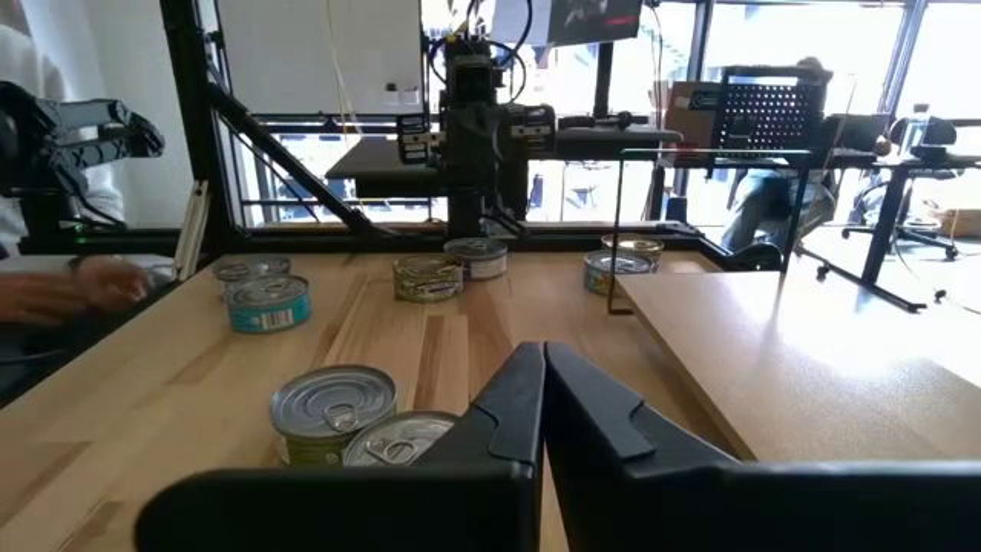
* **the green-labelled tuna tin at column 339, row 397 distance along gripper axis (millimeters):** 204
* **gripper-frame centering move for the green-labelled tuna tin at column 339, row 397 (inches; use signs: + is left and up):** (+4.9, -5.9)
